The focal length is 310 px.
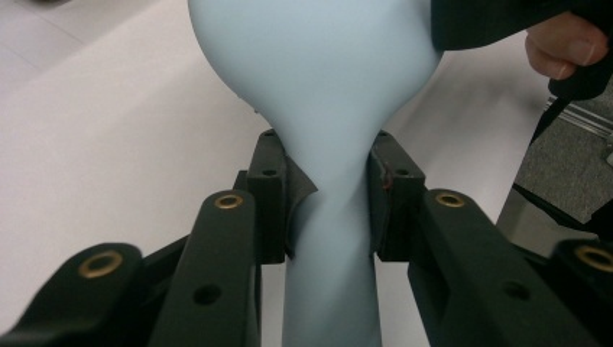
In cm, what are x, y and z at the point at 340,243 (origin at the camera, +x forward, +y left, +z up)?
(9.2, -1.0, -2.0)

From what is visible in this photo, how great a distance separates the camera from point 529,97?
0.673ft

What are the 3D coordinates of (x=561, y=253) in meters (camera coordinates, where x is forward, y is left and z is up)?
(0.064, -0.053, -0.017)

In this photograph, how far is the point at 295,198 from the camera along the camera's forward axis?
3.70 inches

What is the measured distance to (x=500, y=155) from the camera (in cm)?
18.2

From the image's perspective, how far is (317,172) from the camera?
9.8 cm

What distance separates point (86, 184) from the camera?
162mm

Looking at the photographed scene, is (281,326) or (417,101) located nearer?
(281,326)

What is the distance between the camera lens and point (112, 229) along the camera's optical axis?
0.15 meters

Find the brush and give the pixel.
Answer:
(318, 87)

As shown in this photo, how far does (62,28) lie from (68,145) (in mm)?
101

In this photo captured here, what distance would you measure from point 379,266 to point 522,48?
0.654 feet

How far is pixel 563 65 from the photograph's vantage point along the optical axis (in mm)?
160

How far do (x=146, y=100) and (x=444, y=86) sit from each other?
0.19 metres

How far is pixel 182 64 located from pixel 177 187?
3.51 inches

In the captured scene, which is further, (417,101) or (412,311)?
(417,101)

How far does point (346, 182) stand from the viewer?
0.10 m

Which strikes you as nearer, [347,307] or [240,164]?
[347,307]
